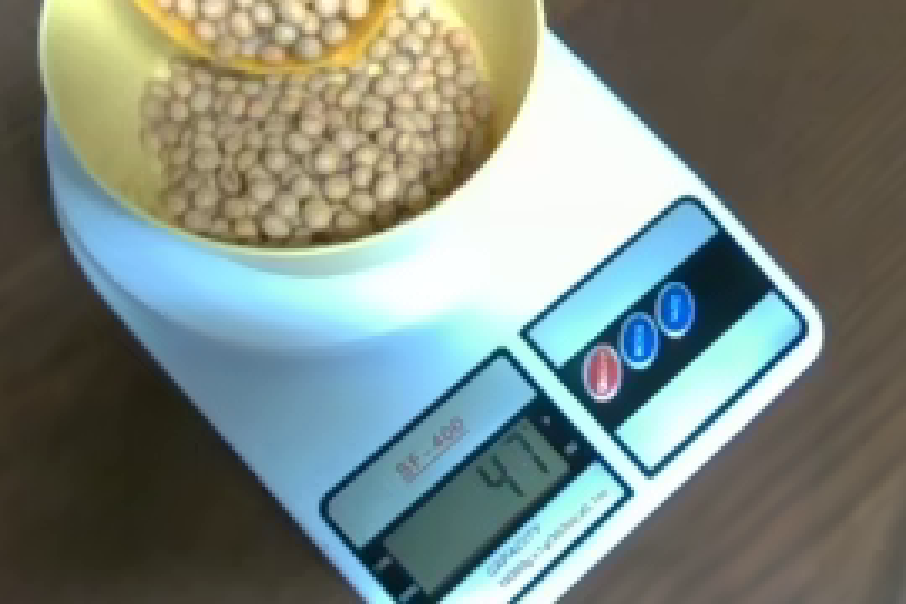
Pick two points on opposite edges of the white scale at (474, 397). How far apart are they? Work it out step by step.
Real size ≈ 15.0 cm
Edges: (222, 435), (608, 92)
Apparent size = √((608 - 222)² + (435 - 92)²) = 516 px
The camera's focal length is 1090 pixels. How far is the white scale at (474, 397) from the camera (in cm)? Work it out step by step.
Depth = focal length · real size / apparent size = 1090 · 15.0 / 516 = 31.7 cm
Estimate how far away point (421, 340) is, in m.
0.30
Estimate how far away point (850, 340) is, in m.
0.34
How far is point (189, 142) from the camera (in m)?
0.29
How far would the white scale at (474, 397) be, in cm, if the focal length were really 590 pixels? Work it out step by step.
Depth = focal length · real size / apparent size = 590 · 15.0 / 516 = 17.2 cm
